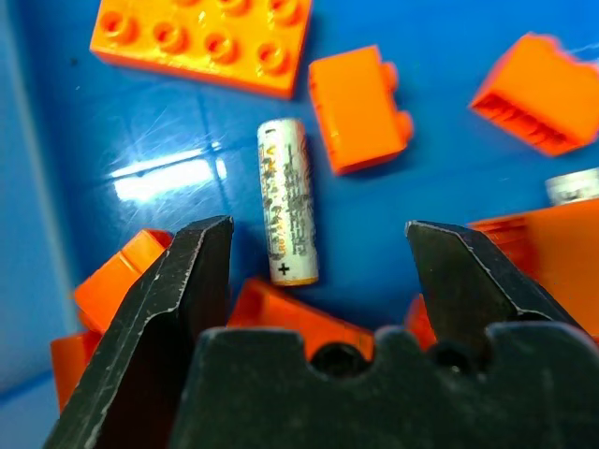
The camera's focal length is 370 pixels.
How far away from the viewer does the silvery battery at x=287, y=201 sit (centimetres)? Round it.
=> About 10 cm
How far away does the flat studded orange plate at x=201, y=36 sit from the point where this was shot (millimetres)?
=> About 105 mm
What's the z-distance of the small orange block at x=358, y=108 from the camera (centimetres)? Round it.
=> About 10 cm
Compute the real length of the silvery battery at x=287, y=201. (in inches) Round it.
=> About 2 in
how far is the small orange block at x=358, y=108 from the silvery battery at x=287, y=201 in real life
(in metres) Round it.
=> About 0.03 m
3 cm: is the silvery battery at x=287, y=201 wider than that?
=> No
